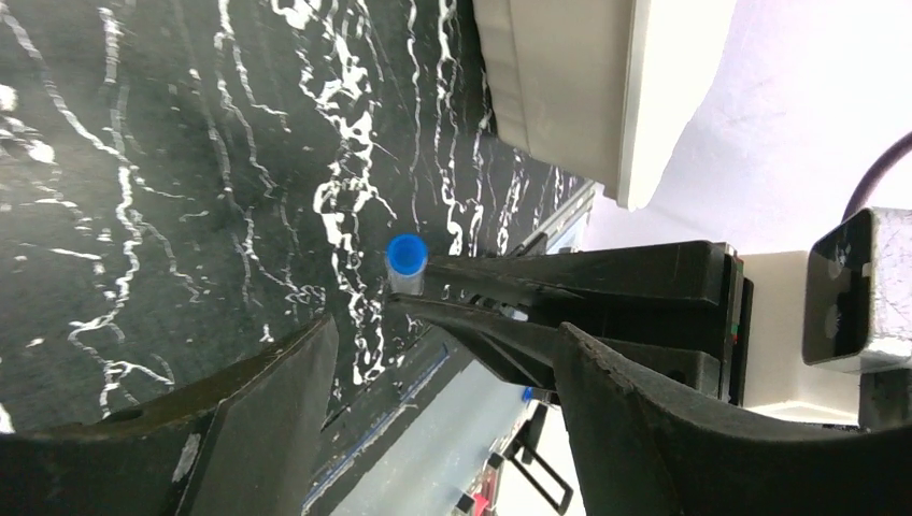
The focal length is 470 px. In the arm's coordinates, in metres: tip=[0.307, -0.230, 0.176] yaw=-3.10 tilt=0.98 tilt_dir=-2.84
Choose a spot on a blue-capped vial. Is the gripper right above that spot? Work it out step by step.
Blue-capped vial: at (407, 249)
Spot straight below the gripper: (171, 183)
Gap right in the picture ≈ 0.009 m
Gap up in the picture ≈ 0.013 m (as if seen from straight overhead; perspective puts the point's pixel below the landing spot)
Picture right, in the arm's axes = (cos(yaw), sin(yaw)) = (cos(-3.10), sin(-3.10)) = (-0.999, -0.042)
Picture up, in the arm's axes = (-sin(yaw), cos(yaw)) = (0.042, -0.999)
Move = gap right × picture right + gap up × picture up = 0.009 × (-0.999, -0.042) + 0.013 × (0.042, -0.999) = (-0.008, -0.013) m
Goal = tip + move = (0.307, -0.230) + (-0.008, -0.013) = (0.299, -0.243) m
Length of the move = √((-0.008)² + (-0.013)²) = 0.015 m
Lined up (within 0.02 m)? 0.015 < 0.02, so yes
